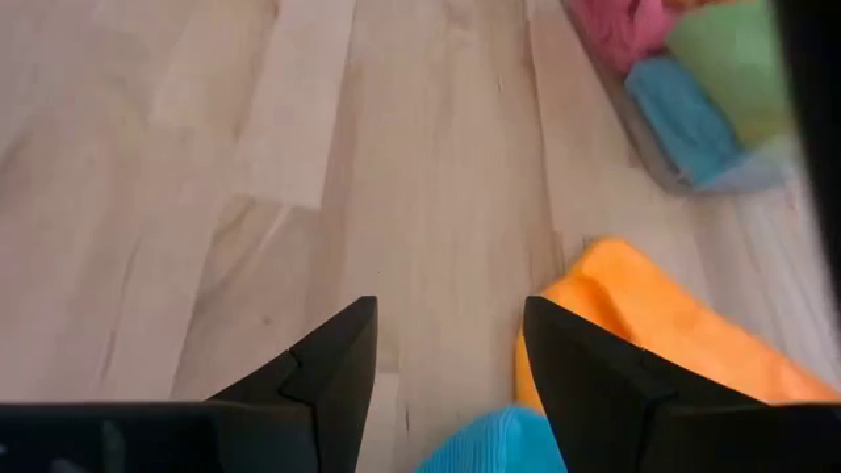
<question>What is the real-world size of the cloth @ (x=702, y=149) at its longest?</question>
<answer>3.9 inches end to end.</answer>
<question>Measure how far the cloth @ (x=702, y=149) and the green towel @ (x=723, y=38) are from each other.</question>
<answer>Estimated: 2.7 inches.</answer>
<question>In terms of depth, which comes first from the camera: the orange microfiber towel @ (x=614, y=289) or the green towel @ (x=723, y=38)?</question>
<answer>The orange microfiber towel, by the look of it.</answer>
